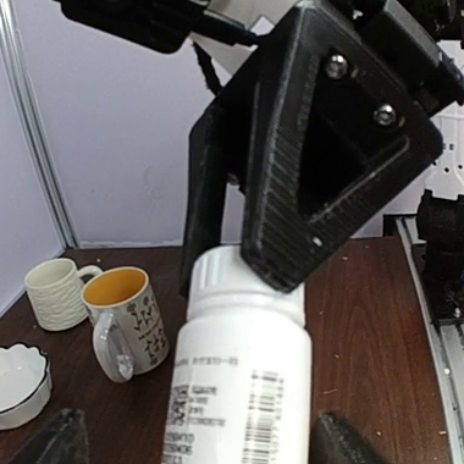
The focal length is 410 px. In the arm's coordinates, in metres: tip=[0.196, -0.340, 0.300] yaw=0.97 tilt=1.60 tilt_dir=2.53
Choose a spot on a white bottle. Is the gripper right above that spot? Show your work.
White bottle: pixel (237, 425)
Where the gripper would land: (200, 434)
Offset right in the image ≈ 0.011 m
Offset up in the image ≈ -0.014 m, ignoring height (the point only appears above the landing spot because of the viewpoint)
Image right, in the arm's axes = (cos(yaw), sin(yaw)) = (cos(0.97), sin(0.97)) = (0.565, 0.825)
Image up, in the arm's axes = (-sin(yaw), cos(yaw)) = (-0.825, 0.565)
Move = offset right * image right + offset up * image up = 0.011 * (0.565, 0.825) + (-0.014) * (-0.825, 0.565) = (0.018, 0.001) m
Target = tip + move = (0.196, -0.340) + (0.018, 0.001) = (0.214, -0.339) m
Length of the move = sqrt(0.018^2 + 0.001^2) = 0.018 m
Lined up (within 0.02 m)? 0.018 < 0.02, so yes
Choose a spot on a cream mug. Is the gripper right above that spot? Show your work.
Cream mug: pixel (128, 333)
Where the gripper would land: (200, 434)
Offset right in the image ≈ -0.129 m
Offset up in the image ≈ 0.319 m
Image right, in the arm's axes = (cos(yaw), sin(yaw)) = (cos(0.97), sin(0.97)) = (0.565, 0.825)
Image up, in the arm's axes = (-sin(yaw), cos(yaw)) = (-0.825, 0.565)
Move = offset right * image right + offset up * image up = -0.129 * (0.565, 0.825) + 0.319 * (-0.825, 0.565) = (-0.336, 0.074) m
Target = tip + move = (0.196, -0.340) + (-0.336, 0.074) = (-0.140, -0.266) m
Length of the move = sqrt((-0.336)^2 + 0.074^2) = 0.344 m
Lined up (within 0.02 m)? 0.344 >= 0.02, so no
